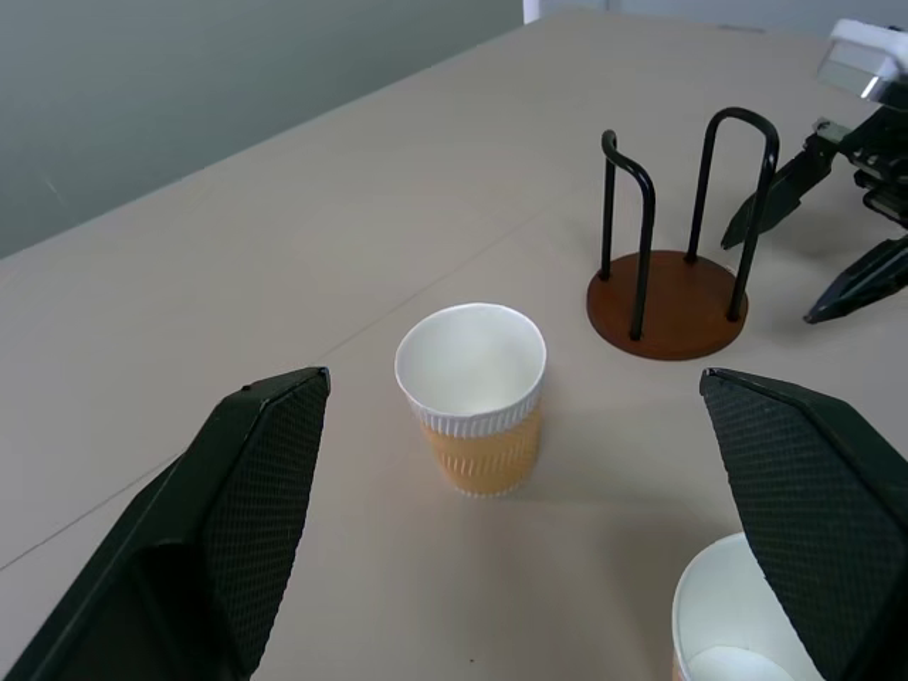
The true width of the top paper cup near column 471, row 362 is 7.0 centimeters.
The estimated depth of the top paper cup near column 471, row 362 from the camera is 29.5 centimeters.
